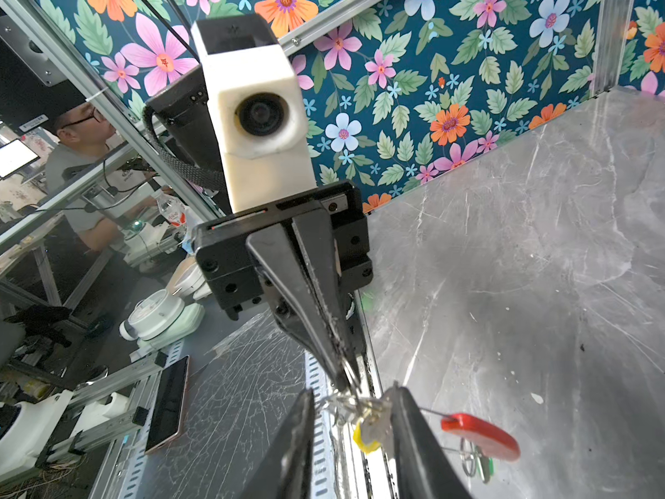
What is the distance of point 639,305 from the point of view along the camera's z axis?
0.336 m

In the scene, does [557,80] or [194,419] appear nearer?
[194,419]

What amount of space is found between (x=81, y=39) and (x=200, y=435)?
695 mm

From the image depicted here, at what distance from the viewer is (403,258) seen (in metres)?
0.575

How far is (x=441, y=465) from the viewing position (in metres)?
0.063

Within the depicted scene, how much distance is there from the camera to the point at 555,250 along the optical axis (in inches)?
17.02

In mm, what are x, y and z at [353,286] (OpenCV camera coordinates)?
(16, 24, 197)

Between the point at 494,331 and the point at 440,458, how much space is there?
0.408 meters

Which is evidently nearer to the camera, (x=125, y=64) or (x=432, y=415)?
(x=432, y=415)

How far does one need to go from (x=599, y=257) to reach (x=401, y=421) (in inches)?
19.60

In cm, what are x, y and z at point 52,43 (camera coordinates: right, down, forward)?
(-47.7, -33.0, 50.7)

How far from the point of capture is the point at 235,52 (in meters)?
0.101

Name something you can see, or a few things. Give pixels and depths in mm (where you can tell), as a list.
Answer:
- yellow key (365,436)
- phone (169,403): 599 mm
- green key (485,469)

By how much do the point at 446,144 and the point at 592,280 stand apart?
0.458 metres

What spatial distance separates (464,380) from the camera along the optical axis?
38.4 cm

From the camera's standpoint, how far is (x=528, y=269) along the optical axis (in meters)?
0.435

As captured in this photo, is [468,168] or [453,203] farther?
[468,168]

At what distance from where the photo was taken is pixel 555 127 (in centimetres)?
60.4
